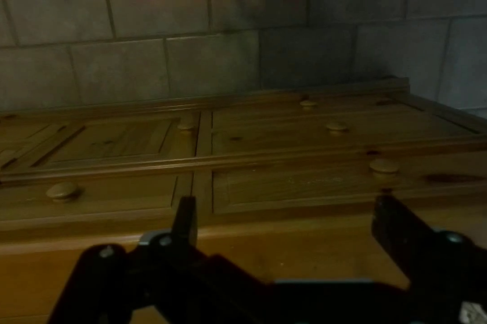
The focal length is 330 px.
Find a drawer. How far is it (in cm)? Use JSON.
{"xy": [337, 131], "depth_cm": 69.9}
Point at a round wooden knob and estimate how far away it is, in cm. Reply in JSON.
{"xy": [383, 165], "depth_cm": 52.1}
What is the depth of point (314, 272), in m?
0.333
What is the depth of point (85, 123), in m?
0.950
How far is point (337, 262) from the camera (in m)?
0.331
